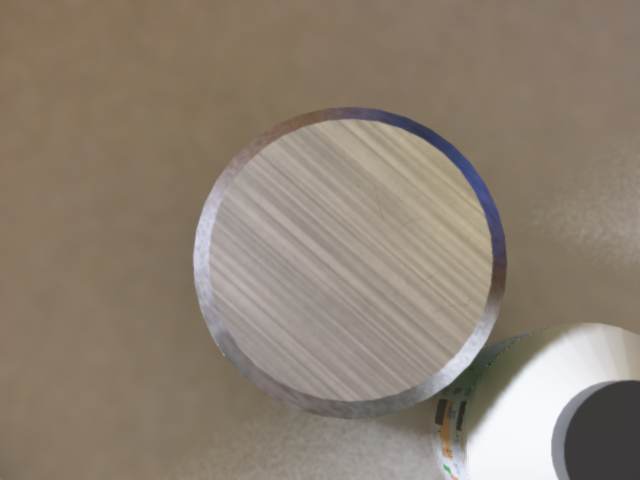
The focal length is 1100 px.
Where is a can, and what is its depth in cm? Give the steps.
Position in the image: (350, 262)
Opposite edges: (239, 152), (460, 373)
Span in the image = sqrt((460 - 239)^2 + (373 - 152)^2) = 313 px
True span ≈ 7.3 cm
Distance = focal length * true span / span in the image = 1100 * 7.3 / 313 = 25.7 cm
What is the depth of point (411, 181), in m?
0.258
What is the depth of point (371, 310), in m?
0.254
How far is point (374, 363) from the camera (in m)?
0.253
